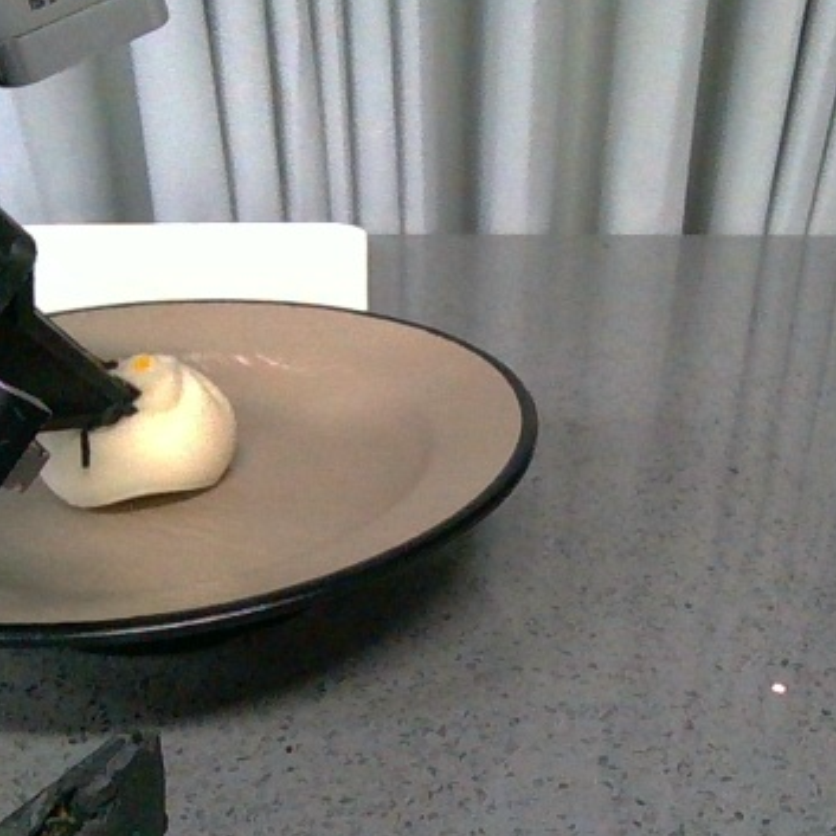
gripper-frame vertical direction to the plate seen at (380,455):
down
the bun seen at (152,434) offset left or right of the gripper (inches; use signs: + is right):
-3.6
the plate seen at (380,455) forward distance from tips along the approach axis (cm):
20.3
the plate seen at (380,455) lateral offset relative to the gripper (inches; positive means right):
-1.2
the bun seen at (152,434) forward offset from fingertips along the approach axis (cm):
16.7
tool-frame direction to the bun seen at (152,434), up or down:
down
